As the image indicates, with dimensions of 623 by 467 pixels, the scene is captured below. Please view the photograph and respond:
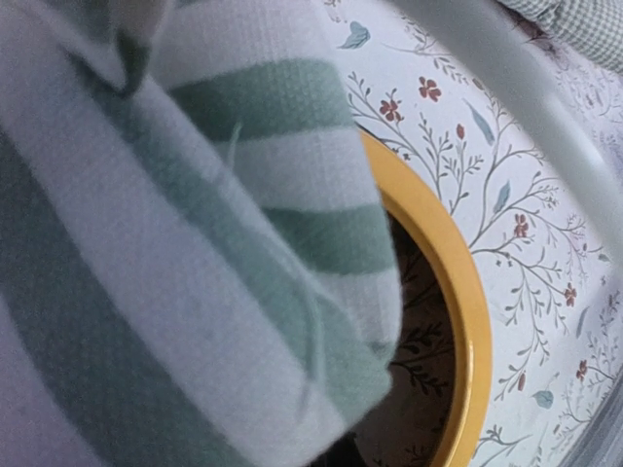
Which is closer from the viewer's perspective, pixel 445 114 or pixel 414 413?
pixel 414 413

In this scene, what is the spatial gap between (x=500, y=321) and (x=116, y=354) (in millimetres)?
170

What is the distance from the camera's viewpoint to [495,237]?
0.159 meters

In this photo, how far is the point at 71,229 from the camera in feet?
0.223

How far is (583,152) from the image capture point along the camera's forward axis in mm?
224

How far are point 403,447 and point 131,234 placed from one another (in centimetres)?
13.6

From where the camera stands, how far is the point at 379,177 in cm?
9.1

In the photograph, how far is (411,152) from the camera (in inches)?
5.93

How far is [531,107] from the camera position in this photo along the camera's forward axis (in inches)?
7.96

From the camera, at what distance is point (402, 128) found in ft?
0.499

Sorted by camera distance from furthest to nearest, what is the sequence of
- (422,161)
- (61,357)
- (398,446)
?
(422,161) → (398,446) → (61,357)

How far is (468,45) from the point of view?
19.1 cm

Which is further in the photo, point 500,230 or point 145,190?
point 500,230

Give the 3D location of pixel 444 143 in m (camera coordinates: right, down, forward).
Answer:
(0.071, -0.045, 0.160)

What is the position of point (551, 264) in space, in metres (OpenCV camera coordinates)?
(0.156, 0.023, 0.174)

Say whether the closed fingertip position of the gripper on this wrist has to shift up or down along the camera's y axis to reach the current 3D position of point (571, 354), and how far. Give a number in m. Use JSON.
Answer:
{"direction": "down", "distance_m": 0.036}

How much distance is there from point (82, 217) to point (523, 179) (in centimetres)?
22.2

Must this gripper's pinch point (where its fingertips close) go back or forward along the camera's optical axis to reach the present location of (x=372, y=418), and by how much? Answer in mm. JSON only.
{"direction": "forward", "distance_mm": 26}

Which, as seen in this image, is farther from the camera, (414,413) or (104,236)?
(414,413)

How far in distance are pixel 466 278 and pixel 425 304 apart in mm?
44

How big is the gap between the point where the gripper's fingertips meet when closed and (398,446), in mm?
64

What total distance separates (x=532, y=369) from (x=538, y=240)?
0.079 meters

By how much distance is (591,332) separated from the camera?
0.182 m

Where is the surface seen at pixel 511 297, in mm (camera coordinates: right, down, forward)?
(111, 37, 156)

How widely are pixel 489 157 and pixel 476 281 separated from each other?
10.7cm

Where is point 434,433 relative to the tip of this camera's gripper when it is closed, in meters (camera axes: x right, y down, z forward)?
(0.058, 0.042, 0.032)

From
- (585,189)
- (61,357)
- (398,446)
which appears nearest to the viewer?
(61,357)
